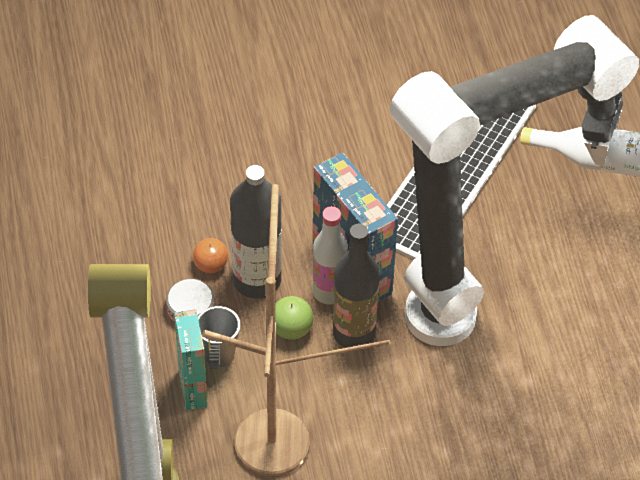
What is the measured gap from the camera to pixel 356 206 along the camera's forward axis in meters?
3.497

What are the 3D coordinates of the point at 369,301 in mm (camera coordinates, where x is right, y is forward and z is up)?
(84, 3491, -105)

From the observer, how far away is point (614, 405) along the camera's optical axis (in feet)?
11.615

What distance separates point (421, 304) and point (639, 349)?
0.393 m

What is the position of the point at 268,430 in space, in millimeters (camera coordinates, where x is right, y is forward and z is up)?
(-87, 3439, -320)

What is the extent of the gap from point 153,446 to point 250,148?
1218 mm

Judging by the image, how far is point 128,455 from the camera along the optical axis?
2722 millimetres

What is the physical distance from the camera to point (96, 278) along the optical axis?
2.735 m

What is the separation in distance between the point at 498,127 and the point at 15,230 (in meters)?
0.926

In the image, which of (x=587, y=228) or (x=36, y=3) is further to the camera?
(x=36, y=3)

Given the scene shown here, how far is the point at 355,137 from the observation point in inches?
152.77

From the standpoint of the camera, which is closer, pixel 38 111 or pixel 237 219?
pixel 237 219

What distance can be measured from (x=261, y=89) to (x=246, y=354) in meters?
0.607

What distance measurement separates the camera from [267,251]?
355.2 centimetres

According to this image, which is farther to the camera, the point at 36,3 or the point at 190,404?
the point at 36,3

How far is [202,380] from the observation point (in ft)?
11.332

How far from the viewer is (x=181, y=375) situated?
3.494 m
